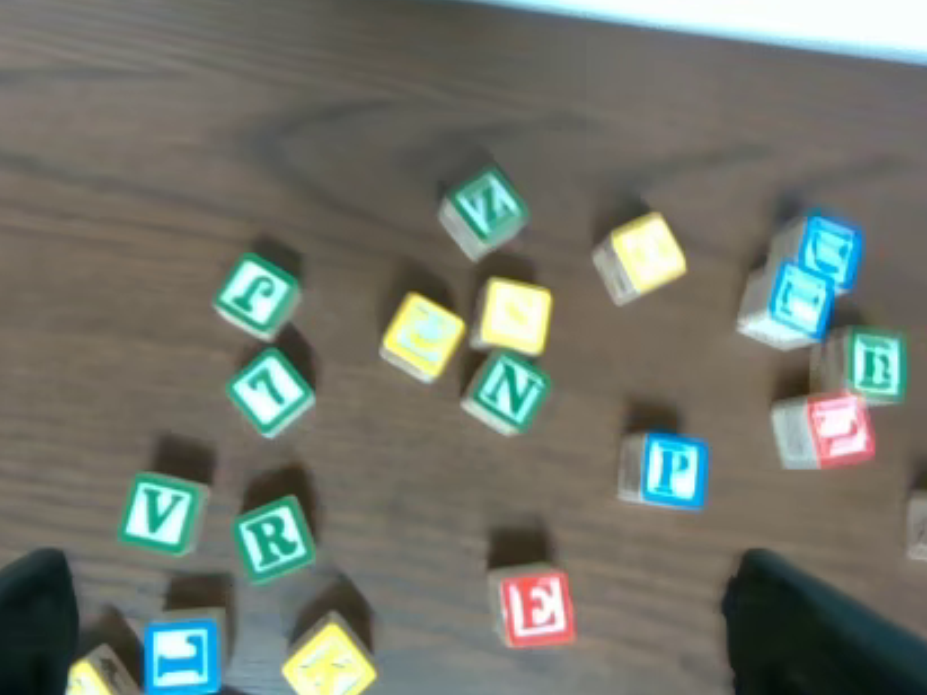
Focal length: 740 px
Ignoring sideways offset, the red-edged block at pixel column 531, row 590 is ahead of the fingertips along the tool axis by 17.3 cm.
Taken left-right from the claw, the red-edged block at pixel column 531, row 590 is located 6.2 cm right.
